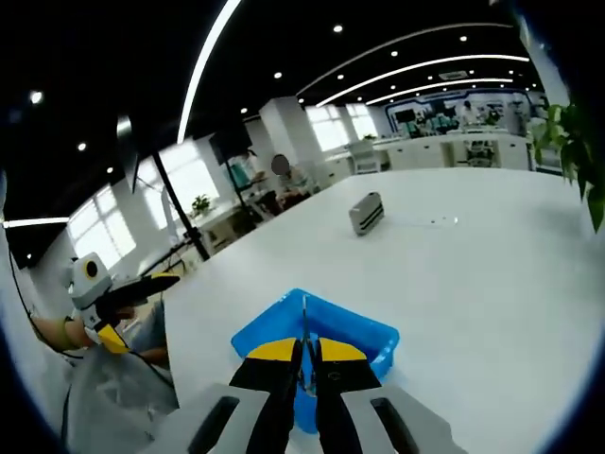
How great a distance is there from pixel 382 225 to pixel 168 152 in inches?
183.39

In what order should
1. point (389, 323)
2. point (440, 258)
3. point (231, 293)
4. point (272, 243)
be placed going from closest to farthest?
1. point (389, 323)
2. point (440, 258)
3. point (231, 293)
4. point (272, 243)

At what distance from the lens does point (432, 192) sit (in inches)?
20.88

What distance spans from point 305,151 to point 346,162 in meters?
1.31

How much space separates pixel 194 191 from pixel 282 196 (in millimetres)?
2511

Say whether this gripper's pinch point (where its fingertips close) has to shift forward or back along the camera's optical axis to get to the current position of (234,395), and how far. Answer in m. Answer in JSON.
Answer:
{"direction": "back", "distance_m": 0.078}

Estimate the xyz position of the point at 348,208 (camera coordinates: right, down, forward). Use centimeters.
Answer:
(14.7, -11.3, 66.4)

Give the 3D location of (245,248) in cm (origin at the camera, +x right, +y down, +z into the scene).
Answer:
(-21.1, 2.3, 68.3)

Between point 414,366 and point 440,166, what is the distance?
2531 millimetres

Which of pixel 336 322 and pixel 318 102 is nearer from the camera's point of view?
pixel 336 322

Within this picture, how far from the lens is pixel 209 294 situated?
465 millimetres

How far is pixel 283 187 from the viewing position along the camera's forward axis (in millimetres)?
2534

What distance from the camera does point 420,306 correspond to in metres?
0.23

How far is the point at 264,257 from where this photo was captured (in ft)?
1.79

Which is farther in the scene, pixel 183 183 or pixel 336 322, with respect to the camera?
pixel 183 183

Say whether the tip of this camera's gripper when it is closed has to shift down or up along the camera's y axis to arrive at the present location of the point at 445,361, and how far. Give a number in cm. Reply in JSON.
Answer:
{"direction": "down", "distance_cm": 6.5}

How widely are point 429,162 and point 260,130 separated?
4003 millimetres

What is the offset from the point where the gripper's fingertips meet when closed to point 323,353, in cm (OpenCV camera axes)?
(0.5, -1.0, -4.2)

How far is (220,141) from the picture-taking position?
1.67 meters

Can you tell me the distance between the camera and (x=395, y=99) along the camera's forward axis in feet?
16.48

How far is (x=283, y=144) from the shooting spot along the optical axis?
3910mm

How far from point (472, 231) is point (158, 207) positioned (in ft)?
15.13

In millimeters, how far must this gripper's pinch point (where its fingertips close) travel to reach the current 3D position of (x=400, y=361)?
130

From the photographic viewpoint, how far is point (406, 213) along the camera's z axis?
477 millimetres

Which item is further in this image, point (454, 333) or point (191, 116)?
point (191, 116)

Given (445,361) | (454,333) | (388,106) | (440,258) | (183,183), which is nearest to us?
(445,361)

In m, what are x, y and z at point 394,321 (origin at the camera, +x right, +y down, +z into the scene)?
(0.115, 0.102, 0.225)
